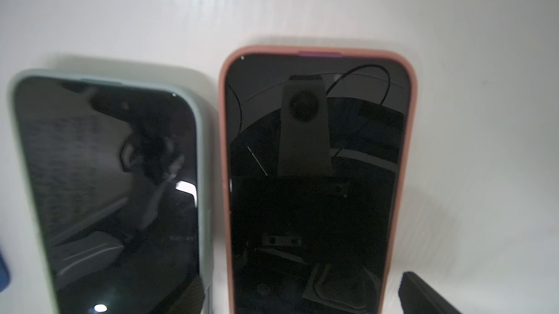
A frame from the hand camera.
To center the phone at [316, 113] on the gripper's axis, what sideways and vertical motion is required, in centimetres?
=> 0.6 cm right, then 6.7 cm up
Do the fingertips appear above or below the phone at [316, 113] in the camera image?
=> below
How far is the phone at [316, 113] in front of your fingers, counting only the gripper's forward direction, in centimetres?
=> about 2.1 cm
